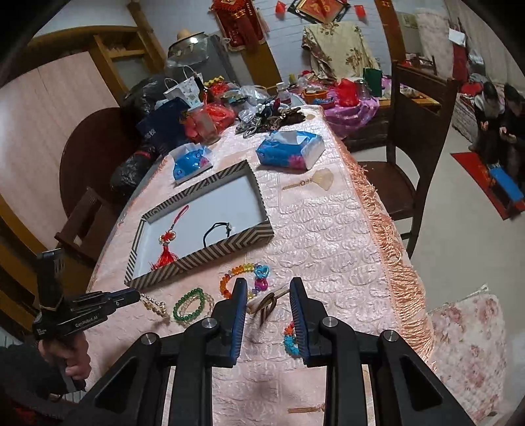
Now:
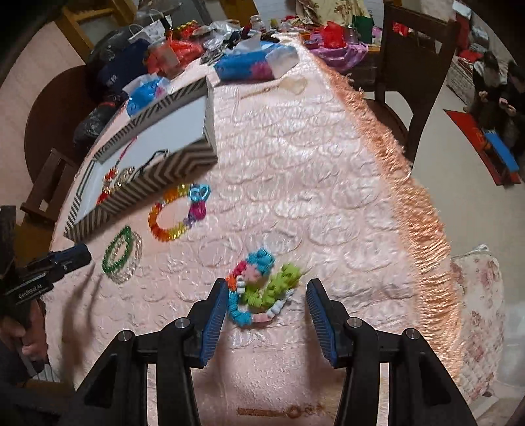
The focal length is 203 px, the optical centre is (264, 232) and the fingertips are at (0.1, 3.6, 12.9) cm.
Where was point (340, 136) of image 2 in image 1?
[356, 232]
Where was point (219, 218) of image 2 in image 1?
[278, 290]
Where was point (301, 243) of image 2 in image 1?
[331, 308]
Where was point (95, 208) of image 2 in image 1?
[159, 267]
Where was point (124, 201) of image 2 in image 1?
[189, 265]
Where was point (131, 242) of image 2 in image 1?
[204, 301]
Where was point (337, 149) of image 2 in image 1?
[354, 244]
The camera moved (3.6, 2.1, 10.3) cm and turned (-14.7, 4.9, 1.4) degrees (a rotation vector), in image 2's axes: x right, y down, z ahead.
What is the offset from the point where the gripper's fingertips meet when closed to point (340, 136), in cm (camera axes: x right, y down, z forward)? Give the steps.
In image 1: (356, 232)
Lens distortion: too large to triangulate
Depth ~ 17.7 cm
Right of the camera ~ 7.6 cm
Down from the camera ~ -9.6 cm
From the fingertips = (right, down, depth) - fingertips = (7.6, -9.6, 17.7) - (0.1, 3.6, 12.9) = (7.5, -13.2, 4.8) cm
Between the fingers? no
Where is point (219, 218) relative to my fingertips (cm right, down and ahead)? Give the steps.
In image 1: (278, 290)
Lens distortion: small
With the camera's turn undone = (278, 290) rotated by (14.7, -4.9, -1.4) degrees = (261, 236)
Parallax in x = 261 - 219 = 42 px
Pixels from centre = 261 - 264 = -3 px
Depth = (focal length * move right - pixels from centre * move ahead) / parallax = (203 * 3.6 - (-3) * 10.3) / 42 = (730.8 - (-30.9)) / 42 = 761.7 / 42 = 18.1 cm
Right of the camera = (x - centre x) * depth / focal length = (219 - 264) * 18.1 / 203 = -4.0 cm
Down from the camera = (y - centre y) * depth / focal length = (218 - 232) * 18.1 / 203 = -1.2 cm
From the fingertips = (right, down, depth) - fingertips = (-4.0, -1.2, 18.1) - (0.1, 3.6, 12.9) = (-4.1, -4.8, 5.2) cm
Between the fingers? no
